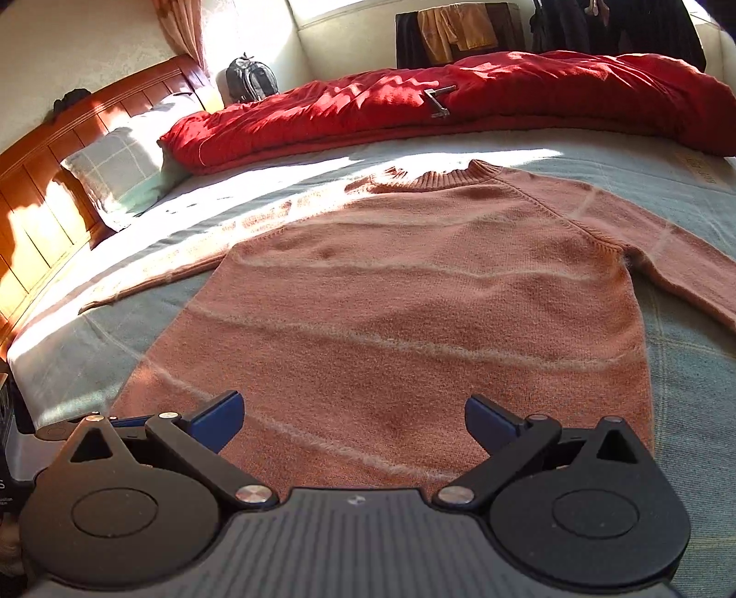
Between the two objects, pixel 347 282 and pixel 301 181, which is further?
pixel 301 181

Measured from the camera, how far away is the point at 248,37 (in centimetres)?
157.2

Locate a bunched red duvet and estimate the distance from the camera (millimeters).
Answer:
(460,96), 594 millimeters

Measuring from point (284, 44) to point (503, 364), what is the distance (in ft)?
8.74

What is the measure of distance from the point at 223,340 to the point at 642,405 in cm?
36.0

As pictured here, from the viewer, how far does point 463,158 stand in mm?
502

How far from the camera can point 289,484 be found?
0.20 meters

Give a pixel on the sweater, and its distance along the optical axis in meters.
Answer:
(414, 299), 0.282 meters

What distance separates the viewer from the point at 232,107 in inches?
47.58

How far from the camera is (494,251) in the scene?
0.30 meters

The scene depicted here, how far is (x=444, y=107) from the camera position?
621 mm

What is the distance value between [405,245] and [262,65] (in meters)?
1.93

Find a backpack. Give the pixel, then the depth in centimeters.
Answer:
[250, 80], 149.8 centimeters

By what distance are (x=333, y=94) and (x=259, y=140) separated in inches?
9.82

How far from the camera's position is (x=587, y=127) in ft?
1.63

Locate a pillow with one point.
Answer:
[123,169]

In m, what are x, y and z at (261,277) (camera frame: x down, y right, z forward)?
(-0.046, -0.112, 0.395)

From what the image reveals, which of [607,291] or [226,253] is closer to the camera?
[607,291]

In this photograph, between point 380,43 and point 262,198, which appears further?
point 380,43

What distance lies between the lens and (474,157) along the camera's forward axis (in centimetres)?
49.7

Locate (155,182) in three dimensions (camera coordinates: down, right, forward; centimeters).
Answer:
(-49.1, -73.8, 104.1)
